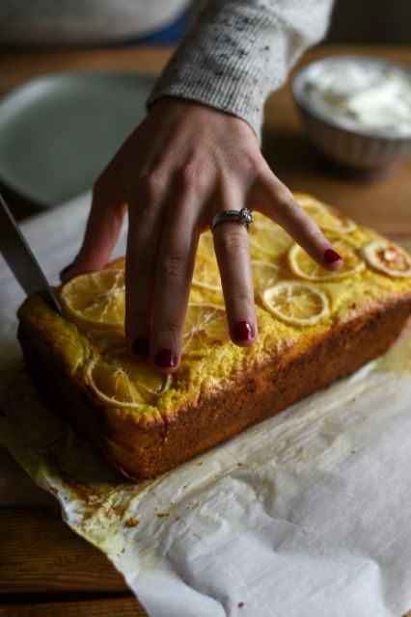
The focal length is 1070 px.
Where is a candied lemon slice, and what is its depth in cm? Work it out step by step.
Position in the image: (319, 272)
Edges: (289, 265), (362, 260)
Size in the image = sqrt((362 - 289)**2 + (265 - 260)**2) = 73 px
True size ~ 5.1 cm
Depth = focal length * true size / size in the image = 1070 * 5.1 / 73 = 74.8 cm
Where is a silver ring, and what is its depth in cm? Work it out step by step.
Position in the image: (232, 218)
Edges: (211, 221), (252, 215)
Size in the image = sqrt((252 - 211)**2 + (221 - 215)**2) = 41 px
True size ~ 2.5 cm
Depth = focal length * true size / size in the image = 1070 * 2.5 / 41 = 65.2 cm
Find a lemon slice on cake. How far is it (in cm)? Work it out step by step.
Position in the image: (125, 380)
Edges: (86, 370), (168, 388)
Size in the image = sqrt((168 - 86)**2 + (388 - 370)**2) = 84 px
True size ~ 5.2 cm
Depth = focal length * true size / size in the image = 1070 * 5.2 / 84 = 66.2 cm
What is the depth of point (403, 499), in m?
0.672
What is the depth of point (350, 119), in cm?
92.0
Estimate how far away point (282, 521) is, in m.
0.663
